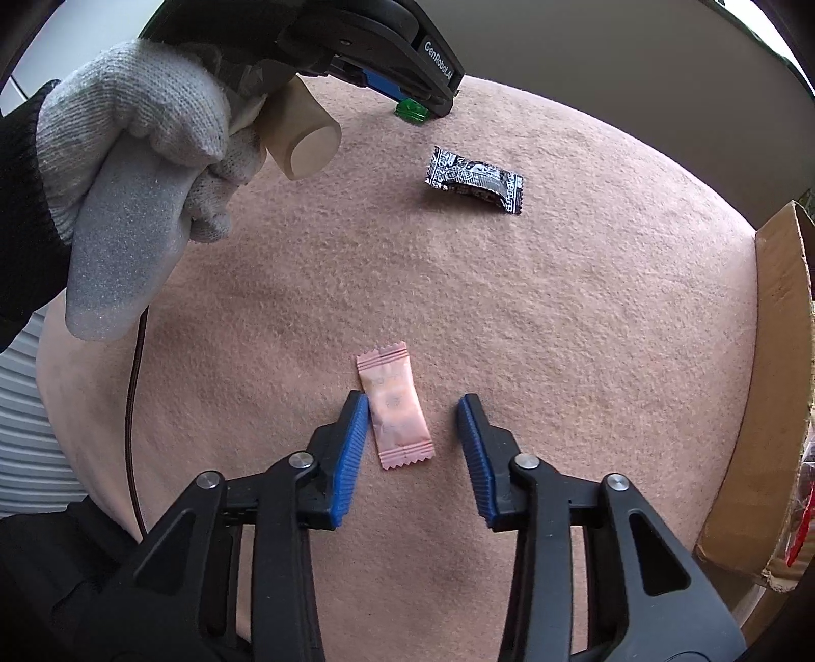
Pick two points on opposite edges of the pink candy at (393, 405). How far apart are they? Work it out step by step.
Physical size ~ 4.9 cm
Edge pixels: (378, 349), (409, 464)
Size in pixels = sqrt((409 - 378)**2 + (464 - 349)**2) = 119 px
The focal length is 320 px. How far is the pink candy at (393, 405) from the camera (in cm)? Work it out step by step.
Depth = focal length * physical size / size in pixels = 320 * 4.9 / 119 = 13.2 cm
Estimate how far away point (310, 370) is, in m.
0.132
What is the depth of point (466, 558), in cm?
10.1
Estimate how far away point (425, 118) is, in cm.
17.5
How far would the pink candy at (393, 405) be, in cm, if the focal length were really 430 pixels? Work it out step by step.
Depth = focal length * physical size / size in pixels = 430 * 4.9 / 119 = 17.7 cm
